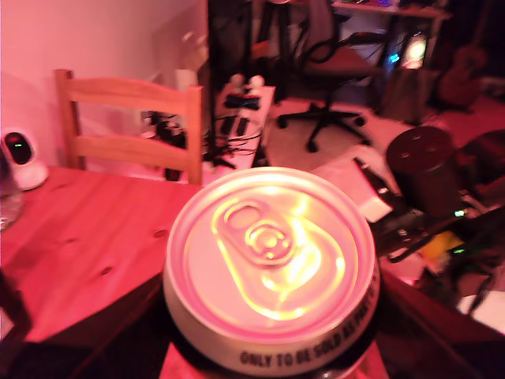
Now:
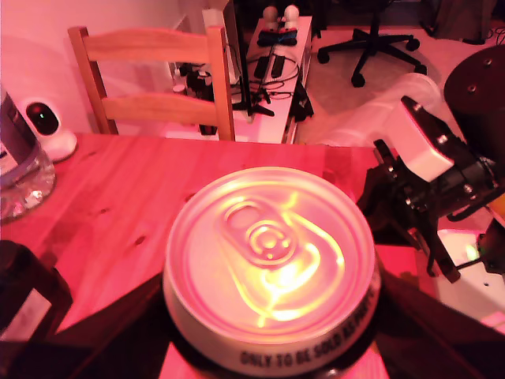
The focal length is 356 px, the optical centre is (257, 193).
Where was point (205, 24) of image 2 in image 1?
[179, 81]
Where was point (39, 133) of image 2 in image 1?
[13, 161]
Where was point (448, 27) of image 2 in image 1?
[390, 109]
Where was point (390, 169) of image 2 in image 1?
hidden
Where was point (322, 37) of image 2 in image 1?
[281, 106]
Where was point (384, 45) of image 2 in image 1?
[336, 119]
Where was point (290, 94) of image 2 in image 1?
[253, 151]
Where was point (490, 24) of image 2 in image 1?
[426, 110]
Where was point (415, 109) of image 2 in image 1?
[363, 167]
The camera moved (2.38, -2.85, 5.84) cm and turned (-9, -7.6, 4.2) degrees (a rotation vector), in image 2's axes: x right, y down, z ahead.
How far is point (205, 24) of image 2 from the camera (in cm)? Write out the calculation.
Match in image 1: (179, 81)
Lens distortion: small
Corrected for the turn = (179, 81) rotated by (9, 7.6, -4.2) degrees = (214, 24)
Parallax in x = 214 − 205 = 9 px, too small to triangulate
Depth by eye ≈ 140.3 cm
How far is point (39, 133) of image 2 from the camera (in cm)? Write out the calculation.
Match in image 1: (13, 161)
Lens distortion: small
Corrected for the turn = (13, 161) rotated by (9, 7.6, -4.2) degrees = (69, 124)
Parallax in x = 69 − 39 = 30 px
Pixels from centre = 69 − 257 = -188 px
Depth = (focal length × move right − pixels from centre × move ahead) ÷ parallax = (356 × 2.38 − (-188) × 5.84) ÷ 30 = (847.28 − (-1097.92)) ÷ 30 = 1945.2 ÷ 30 = 64.8 cm
